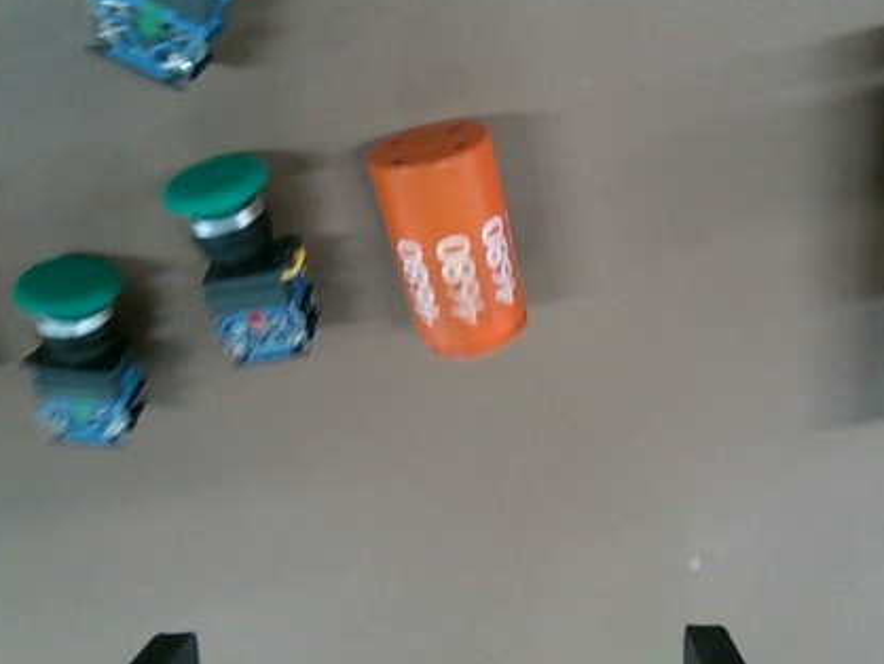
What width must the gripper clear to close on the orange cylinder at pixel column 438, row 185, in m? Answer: 0.043 m.
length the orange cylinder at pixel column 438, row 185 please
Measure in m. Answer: 0.088 m.
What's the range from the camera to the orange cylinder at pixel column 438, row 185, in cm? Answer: 28.2 cm.
